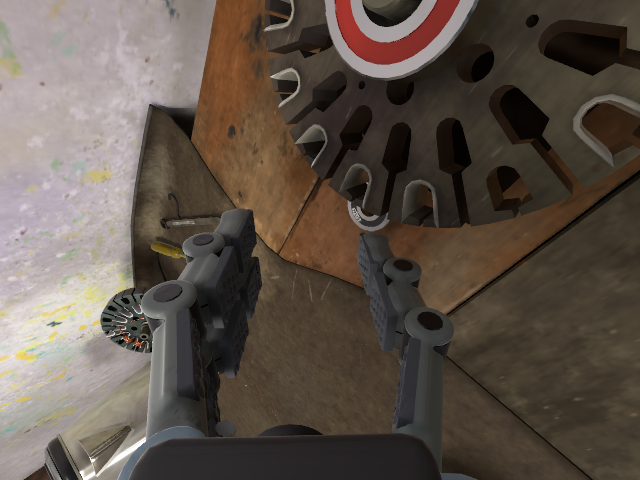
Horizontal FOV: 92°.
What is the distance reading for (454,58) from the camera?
6.7 cm

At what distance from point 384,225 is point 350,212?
0.026 meters

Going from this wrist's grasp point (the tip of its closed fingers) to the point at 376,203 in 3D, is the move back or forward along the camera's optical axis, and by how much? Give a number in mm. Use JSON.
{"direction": "back", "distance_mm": 45}

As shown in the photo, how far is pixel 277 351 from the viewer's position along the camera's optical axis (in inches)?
13.16

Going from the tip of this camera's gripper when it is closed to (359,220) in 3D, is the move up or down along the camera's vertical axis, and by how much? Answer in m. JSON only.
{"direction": "up", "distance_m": 0.021}

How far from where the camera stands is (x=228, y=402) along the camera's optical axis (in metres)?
0.468

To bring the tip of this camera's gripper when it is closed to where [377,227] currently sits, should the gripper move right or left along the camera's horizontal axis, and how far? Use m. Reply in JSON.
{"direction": "right", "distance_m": 0.043}

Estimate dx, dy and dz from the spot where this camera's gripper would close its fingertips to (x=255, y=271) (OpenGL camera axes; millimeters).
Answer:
(-25, -7, -3)

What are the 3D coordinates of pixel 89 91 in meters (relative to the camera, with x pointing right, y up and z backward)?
(-0.196, 0.126, -0.261)

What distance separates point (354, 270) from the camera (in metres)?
0.233

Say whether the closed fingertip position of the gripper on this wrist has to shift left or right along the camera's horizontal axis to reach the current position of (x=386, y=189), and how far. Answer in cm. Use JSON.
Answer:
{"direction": "right", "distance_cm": 2.7}

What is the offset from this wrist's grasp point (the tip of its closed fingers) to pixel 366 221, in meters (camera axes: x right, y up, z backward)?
(0.036, 0.021, -0.056)

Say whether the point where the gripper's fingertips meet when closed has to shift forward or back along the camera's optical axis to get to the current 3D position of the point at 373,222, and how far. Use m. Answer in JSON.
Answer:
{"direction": "forward", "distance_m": 0.053}

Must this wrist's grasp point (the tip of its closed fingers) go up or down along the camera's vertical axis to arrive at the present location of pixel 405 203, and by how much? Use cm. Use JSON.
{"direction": "up", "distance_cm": 1.9}

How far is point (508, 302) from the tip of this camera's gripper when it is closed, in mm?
117

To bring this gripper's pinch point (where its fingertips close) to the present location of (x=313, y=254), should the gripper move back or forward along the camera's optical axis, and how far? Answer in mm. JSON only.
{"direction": "forward", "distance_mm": 109}

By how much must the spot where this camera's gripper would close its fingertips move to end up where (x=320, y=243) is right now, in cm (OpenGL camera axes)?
(0.6, 0.6, -10.0)

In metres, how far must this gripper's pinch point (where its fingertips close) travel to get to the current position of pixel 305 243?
0.111
